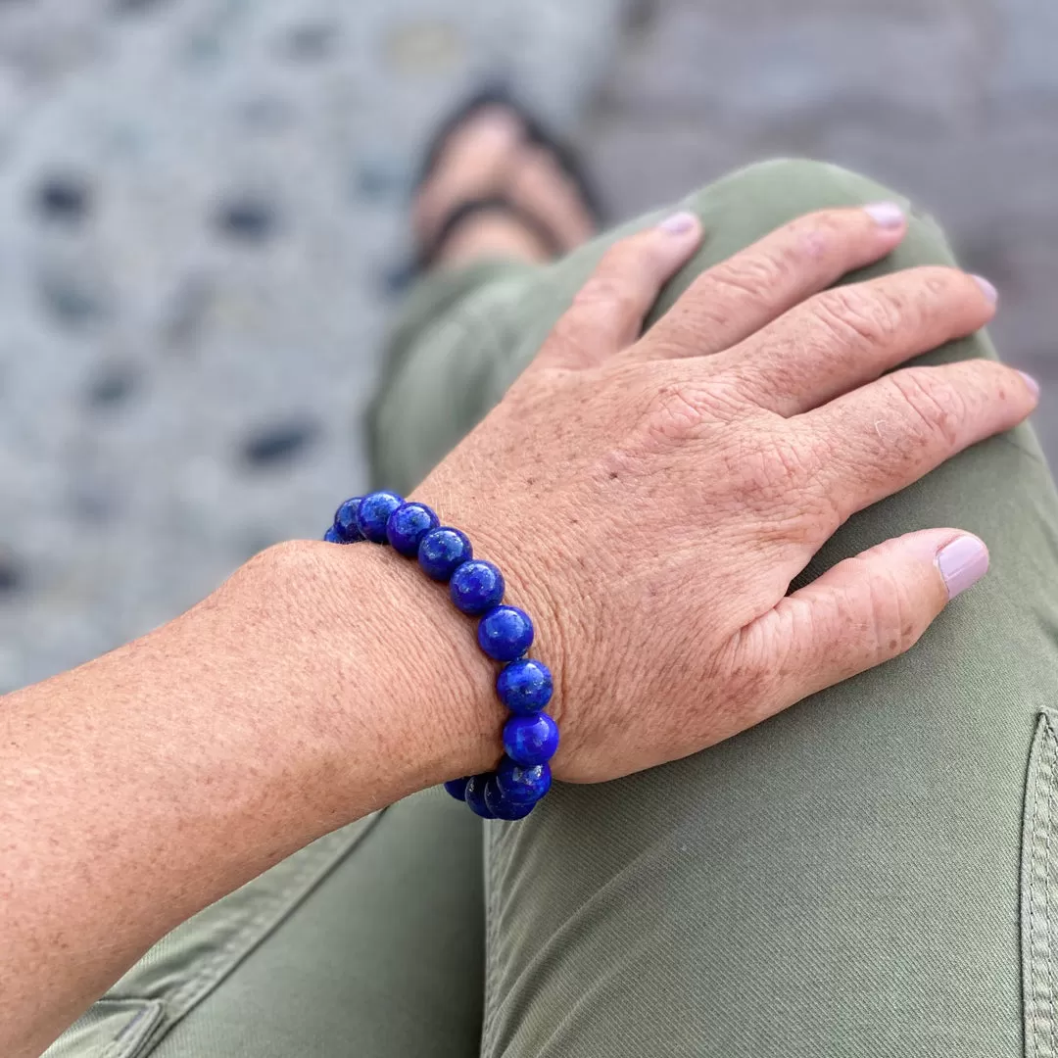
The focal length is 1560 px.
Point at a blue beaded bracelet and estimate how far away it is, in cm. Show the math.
Pixel: (492, 638)
Endpoints: (394, 492), (546, 791)
Span in the image = √((546 − 394)² + (791 − 492)²) = 335 px
Actual span ≈ 6.5 cm
Depth = focal length × actual span ÷ span in the image = 1560 × 6.5 ÷ 335 = 30.3 cm
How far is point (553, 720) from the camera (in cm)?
30.2
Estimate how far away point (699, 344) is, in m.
0.34
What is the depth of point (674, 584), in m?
0.31
